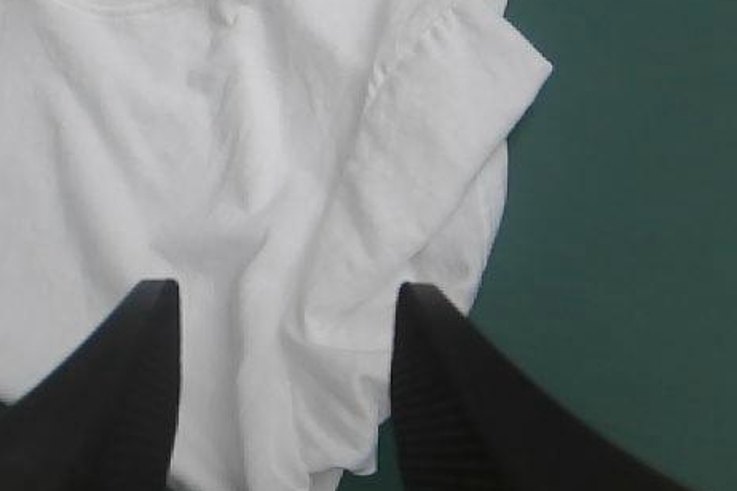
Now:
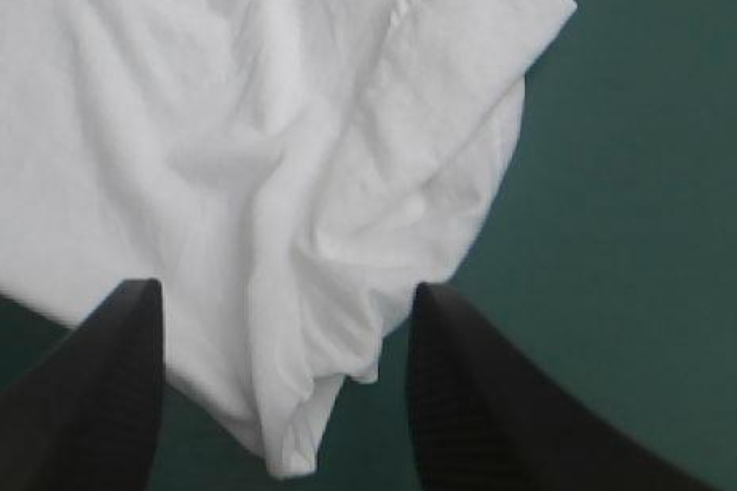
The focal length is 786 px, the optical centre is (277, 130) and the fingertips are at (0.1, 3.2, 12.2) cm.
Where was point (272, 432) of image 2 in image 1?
out of view
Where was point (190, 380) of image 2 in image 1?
[185, 480]
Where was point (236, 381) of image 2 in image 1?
[231, 479]
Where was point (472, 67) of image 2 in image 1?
[452, 135]
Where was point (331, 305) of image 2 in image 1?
[323, 393]
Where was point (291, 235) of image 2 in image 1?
[279, 319]
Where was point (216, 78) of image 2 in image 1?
[198, 157]
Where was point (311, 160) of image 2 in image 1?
[297, 238]
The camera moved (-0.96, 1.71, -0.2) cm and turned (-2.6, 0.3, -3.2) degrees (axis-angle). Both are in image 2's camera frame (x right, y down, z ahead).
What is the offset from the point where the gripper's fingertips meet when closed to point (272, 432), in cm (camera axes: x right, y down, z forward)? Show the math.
In image 1: out of view, so can't triangulate
Depth by eye ≈ 27.6 cm
Right of the camera = (x - centre x) · depth / focal length = (272 - 277) · 27.6 / 786 = -0.2 cm
Down from the camera = (y - centre y) · depth / focal length = (432 - 130) · 27.6 / 786 = 10.6 cm
Offset = (right, down, depth) - fingertips = (-0.2, 10.6, 27.6) - (0.1, 3.2, 12.2) = (-0.3, 7.4, 15.4) cm
If I closed now, would that point be between the fingertips? no
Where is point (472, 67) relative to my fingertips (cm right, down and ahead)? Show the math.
In image 1: (452, 135)
Lens distortion: small
With the camera's turn undone = (452, 135) rotated by (2.6, -0.3, 3.2) degrees = (448, 109)
Parallax in y = 109 - 67 = 42 px
Pixels from centre = 109 - 130 = -21 px
Depth = (focal length · move down - pixels from centre · move ahead) / parallax = (786 · 1.71 - (-21) · (-0.2)) / 42 = (1344.06 - 4.2) / 42 = 1339.86 / 42 = 31.9 cm
Right of the camera = (x - centre x) · depth / focal length = (472 - 277) · 31.9 / 786 = 7.9 cm
Down from the camera = (y - centre y) · depth / focal length = (67 - 130) · 31.9 / 786 = -2.6 cm
Offset = (right, down, depth) - fingertips = (7.9, -2.6, 31.9) - (0.1, 3.2, 12.2) = (7.8, -5.8, 19.7) cm
If I closed now, would that point be between the fingertips? no
